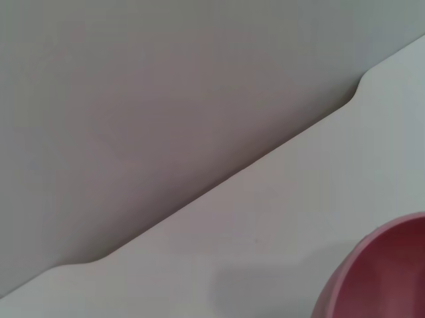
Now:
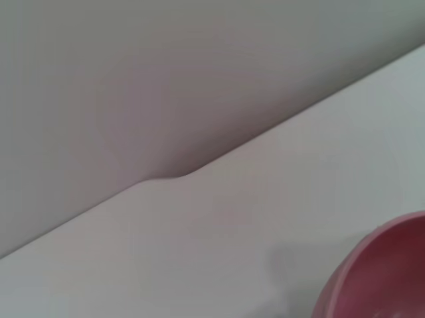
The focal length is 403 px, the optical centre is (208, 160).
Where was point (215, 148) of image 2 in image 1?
[107, 234]
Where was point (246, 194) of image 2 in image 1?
[139, 288]
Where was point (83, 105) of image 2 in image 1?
out of view
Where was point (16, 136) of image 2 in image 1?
out of view
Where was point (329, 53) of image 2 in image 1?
[217, 134]
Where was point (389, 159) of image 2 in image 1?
[278, 242]
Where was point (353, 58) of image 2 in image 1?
[241, 136]
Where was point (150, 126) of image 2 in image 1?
[25, 223]
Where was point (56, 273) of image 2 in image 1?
out of view
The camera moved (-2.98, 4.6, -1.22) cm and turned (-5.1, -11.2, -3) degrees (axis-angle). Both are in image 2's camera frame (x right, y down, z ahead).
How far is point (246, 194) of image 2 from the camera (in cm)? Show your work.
Match in image 1: (139, 288)
Lens distortion: small
Corrected for the turn = (139, 288) rotated by (5.1, 11.2, 3) degrees = (214, 246)
Disparity in y = 246 - 194 = 52 px
Pixels from centre = 246 - 160 = 86 px
Depth = (focal length · move down - pixels from centre · move ahead) / disparity = (403 · 4.6 - 86 · (-1.22)) / 52 = (1853.8 - (-104.92)) / 52 = 1958.72 / 52 = 37.7 cm
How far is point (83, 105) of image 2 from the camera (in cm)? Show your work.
Match in image 1: out of view, so can't triangulate
Depth ≈ 33.0 cm
